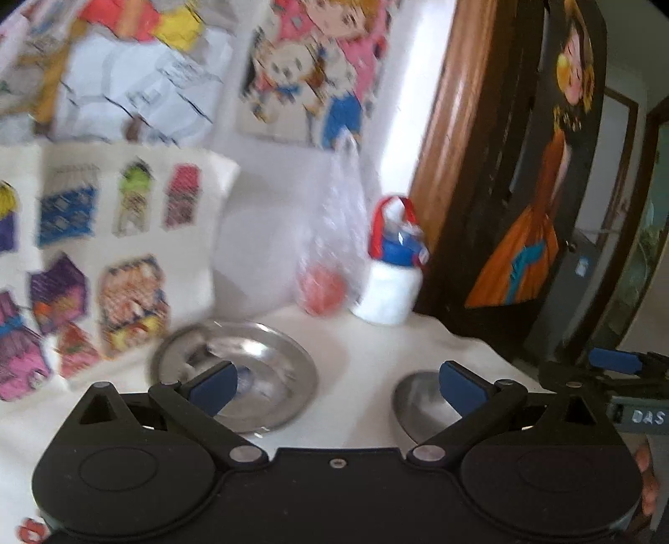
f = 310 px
I'm trying to figure out how much farther back the spot at <433, 102> is than the spot at <316, 123>. Any idea, in m?

0.095 meters

ok so the spot at <605, 295> and the spot at <412, 70>, which one is further away from the camera in this shot

the spot at <605, 295>

what's the gap in depth from the spot at <152, 291> to the spot at <345, 324>
[m]

0.195 meters

What's the z-distance of the spot at <590, 285> from the camera, in m?

1.767 meters

